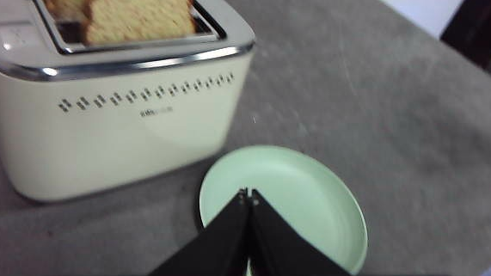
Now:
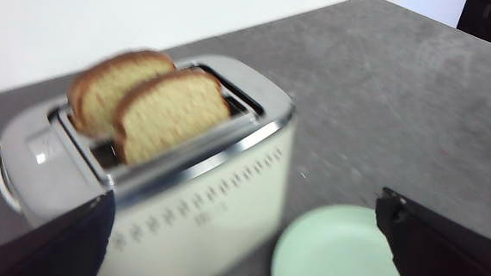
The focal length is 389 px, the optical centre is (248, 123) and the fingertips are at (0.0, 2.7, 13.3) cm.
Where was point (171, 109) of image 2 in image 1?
[140, 9]
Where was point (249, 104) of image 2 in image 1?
[215, 28]
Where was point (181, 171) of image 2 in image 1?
[136, 63]
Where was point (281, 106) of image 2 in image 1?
[244, 37]
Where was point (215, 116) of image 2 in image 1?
[180, 29]
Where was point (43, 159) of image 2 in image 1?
[10, 22]
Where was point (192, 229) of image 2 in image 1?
[136, 120]
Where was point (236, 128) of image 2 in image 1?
[196, 42]
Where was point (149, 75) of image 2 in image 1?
out of view
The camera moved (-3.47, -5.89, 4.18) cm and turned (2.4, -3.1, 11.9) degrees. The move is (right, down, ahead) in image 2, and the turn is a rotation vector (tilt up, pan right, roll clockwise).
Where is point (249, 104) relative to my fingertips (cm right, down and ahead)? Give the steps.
Match in image 1: (215, 28)
Lens distortion: small
With the camera's turn undone = (215, 28) rotated by (-2.4, 3.1, -11.9) degrees = (219, 52)
Disparity in y = 52 − 104 = -52 px
Pixels from centre = 52 − 123 = -71 px
Depth = (focal length × move down − pixels from centre × move ahead) / disparity = (389 × (-5.89) − (-71) × 4.18) / (-52) = (-2291.21 − (-296.78)) / (-52) = -1994.43 / (-52) = 38.4 cm
Right of the camera = (x − centre x) × depth / focal length = (249 − 248) × 38.4 / 389 = 0.1 cm
Down from the camera = (y − centre y) × depth / focal length = (104 − 123) × 38.4 / 389 = -1.9 cm
Offset = (right, down, depth) − fingertips = (0.1, -1.9, 38.4) − (0.0, 2.7, 13.3) = (0.1, -4.6, 25.1) cm
Between the fingers? no
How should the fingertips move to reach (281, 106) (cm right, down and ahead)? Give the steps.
Match in image 1: (244, 37)
Lens distortion: small
With the camera's turn undone = (244, 37) rotated by (-2.4, 3.1, -11.9) degrees = (249, 54)
Disparity in y = 54 − 106 = -52 px
Pixels from centre = 54 − 123 = -69 px
Depth = (focal length × move down − pixels from centre × move ahead) / disparity = (389 × (-5.89) − (-69) × 4.18) / (-52) = (-2291.21 − (-288.42)) / (-52) = -2002.79 / (-52) = 38.5 cm
Right of the camera = (x − centre x) × depth / focal length = (281 − 248) × 38.5 / 389 = 3.3 cm
Down from the camera = (y − centre y) × depth / focal length = (106 − 123) × 38.5 / 389 = -1.7 cm
Offset = (right, down, depth) − fingertips = (3.3, -1.7, 38.5) − (0.0, 2.7, 13.3) = (3.3, -4.4, 25.2) cm
Between the fingers? no
